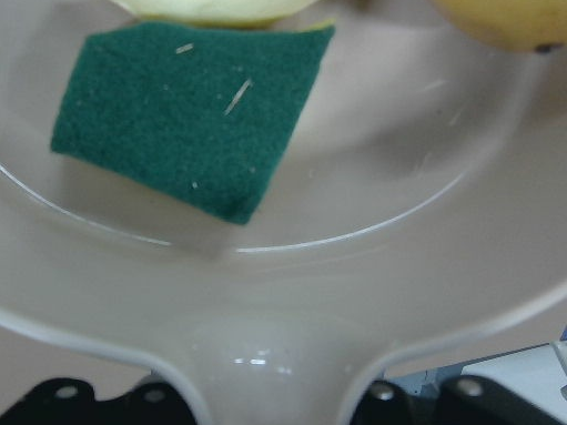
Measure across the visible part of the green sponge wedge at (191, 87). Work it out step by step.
Actual size ≈ 6.7 cm
Endpoints: (83, 44), (293, 129)
Apparent size = √((293 - 83)² + (129 - 44)²) = 227 px
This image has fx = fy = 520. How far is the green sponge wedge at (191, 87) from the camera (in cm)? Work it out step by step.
Distance = focal length × actual size / apparent size = 520 × 6.7 / 227 = 15.3 cm
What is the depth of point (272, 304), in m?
0.15
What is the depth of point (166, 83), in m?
0.15
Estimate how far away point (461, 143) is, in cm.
17.6
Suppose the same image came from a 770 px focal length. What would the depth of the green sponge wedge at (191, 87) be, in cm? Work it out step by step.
Distance = focal length × actual size / apparent size = 770 × 6.7 / 227 = 22.7 cm
